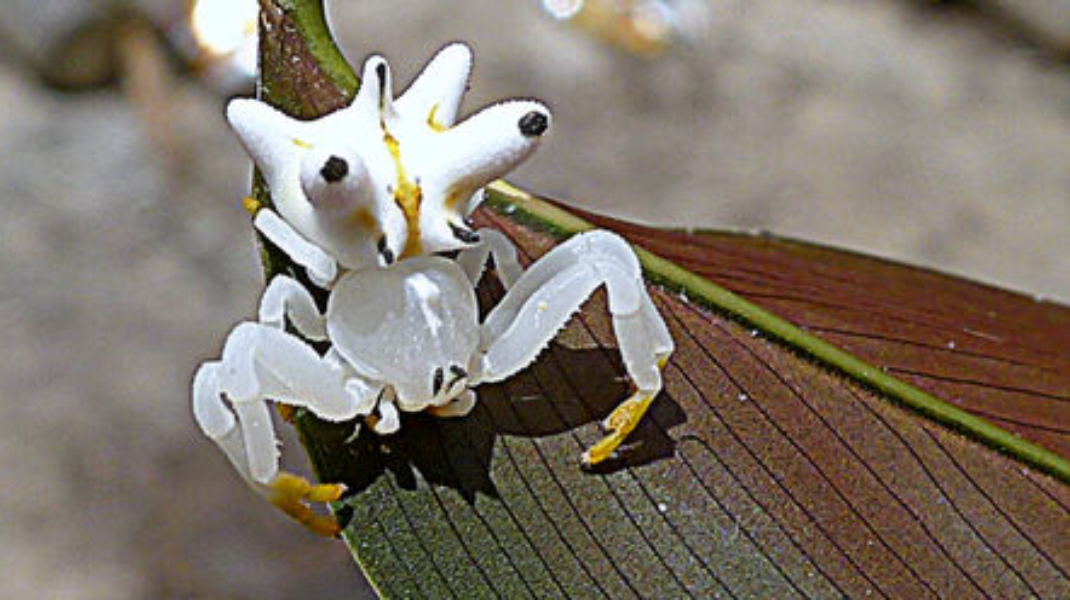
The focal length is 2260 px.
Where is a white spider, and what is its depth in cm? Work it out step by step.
Pixel: (403, 277)
Edges: (194, 407), (548, 122)
Size in pixels = sqrt((548 - 194)**2 + (407 - 122)**2) = 454 px
True size ~ 1.4 cm
Depth = focal length * true size / size in pixels = 2260 * 1.4 / 454 = 7.0 cm
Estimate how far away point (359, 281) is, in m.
0.07
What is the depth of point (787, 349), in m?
0.06
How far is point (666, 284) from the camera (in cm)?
6.4
